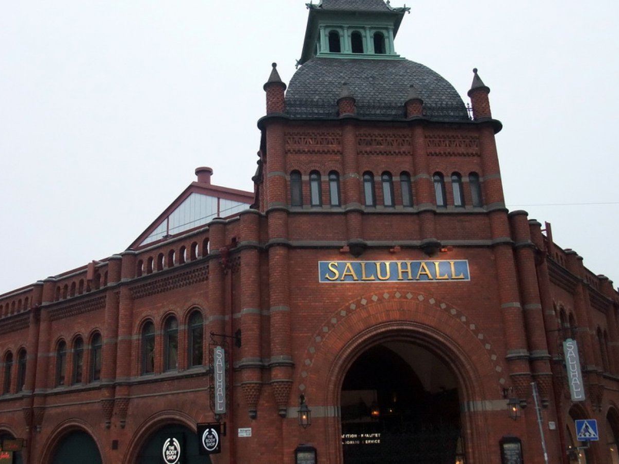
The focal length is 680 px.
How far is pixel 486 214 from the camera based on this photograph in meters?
24.7

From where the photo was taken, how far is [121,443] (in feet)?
83.5

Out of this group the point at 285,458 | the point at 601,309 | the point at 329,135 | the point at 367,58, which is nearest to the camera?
the point at 285,458

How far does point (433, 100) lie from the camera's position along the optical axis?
2702 centimetres

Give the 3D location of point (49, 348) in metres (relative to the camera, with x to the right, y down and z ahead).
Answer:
(-11.80, 5.28, 30.57)

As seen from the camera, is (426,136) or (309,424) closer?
(309,424)

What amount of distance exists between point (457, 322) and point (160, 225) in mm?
40293

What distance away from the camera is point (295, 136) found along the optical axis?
24.8 meters

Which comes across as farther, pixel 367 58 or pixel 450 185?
pixel 367 58

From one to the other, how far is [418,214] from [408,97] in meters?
4.69

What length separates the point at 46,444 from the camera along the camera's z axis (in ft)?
94.6

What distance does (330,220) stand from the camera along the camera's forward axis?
2379 cm

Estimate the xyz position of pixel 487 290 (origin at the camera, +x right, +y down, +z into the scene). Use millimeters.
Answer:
(6150, 2026, 23678)

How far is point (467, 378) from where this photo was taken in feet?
74.9

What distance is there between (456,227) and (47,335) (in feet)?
62.2

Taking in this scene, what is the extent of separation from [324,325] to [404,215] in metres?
5.00

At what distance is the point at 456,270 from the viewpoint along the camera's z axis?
2381 centimetres

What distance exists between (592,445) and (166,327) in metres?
17.4

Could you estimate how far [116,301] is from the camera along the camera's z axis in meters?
27.5

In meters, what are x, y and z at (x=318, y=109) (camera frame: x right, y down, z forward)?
(0.34, -4.70, 25.94)

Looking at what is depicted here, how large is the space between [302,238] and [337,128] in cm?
448

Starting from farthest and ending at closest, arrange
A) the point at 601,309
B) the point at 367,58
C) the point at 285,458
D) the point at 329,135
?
the point at 601,309 > the point at 367,58 > the point at 329,135 > the point at 285,458
